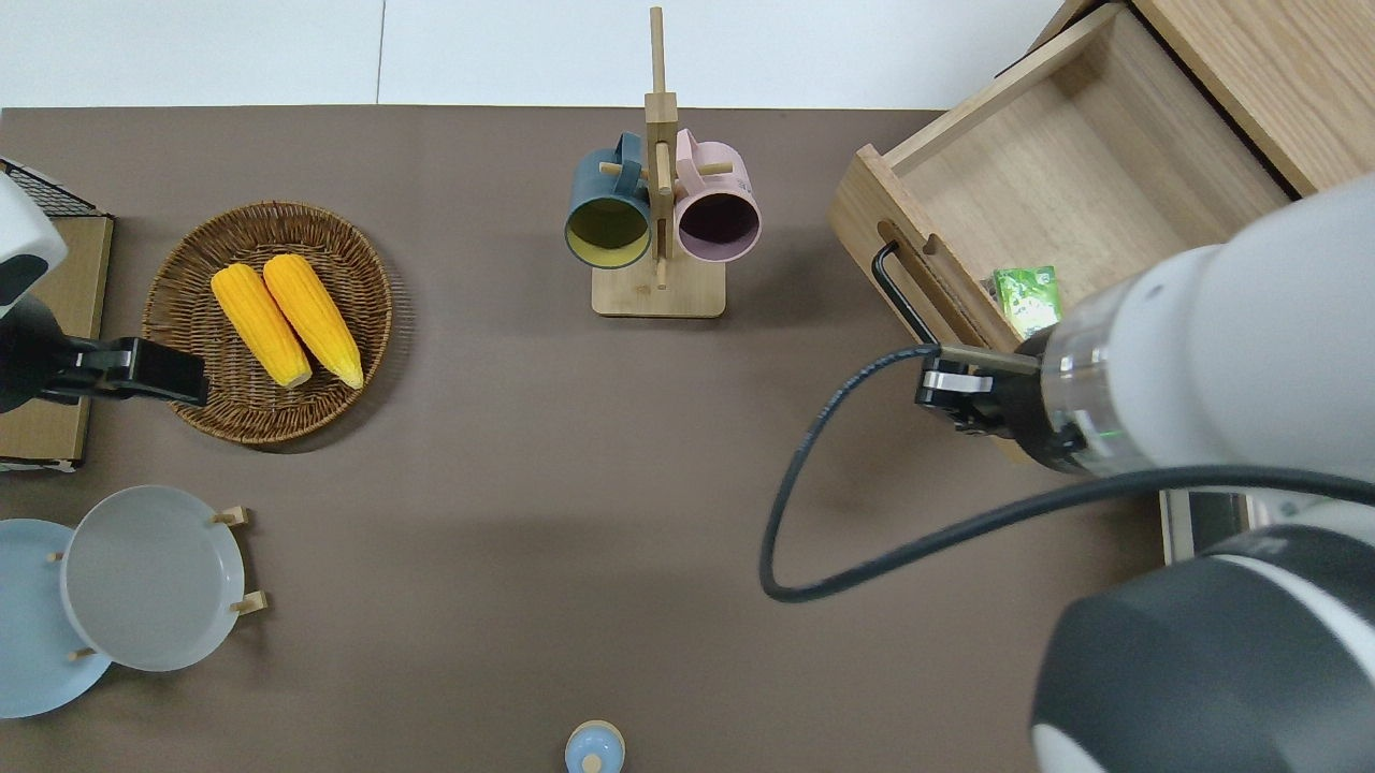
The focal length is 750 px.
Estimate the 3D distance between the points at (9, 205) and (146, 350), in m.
0.108
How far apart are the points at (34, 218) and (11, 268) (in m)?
0.027
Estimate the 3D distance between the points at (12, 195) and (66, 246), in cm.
3.0
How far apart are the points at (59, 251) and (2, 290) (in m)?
0.029
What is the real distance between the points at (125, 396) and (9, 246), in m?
0.140
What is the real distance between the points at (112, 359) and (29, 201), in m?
0.102
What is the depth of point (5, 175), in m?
0.363
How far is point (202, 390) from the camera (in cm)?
51.4
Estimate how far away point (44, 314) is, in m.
0.410
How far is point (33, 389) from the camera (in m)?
0.406
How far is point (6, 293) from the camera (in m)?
0.355
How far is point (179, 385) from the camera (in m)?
0.465
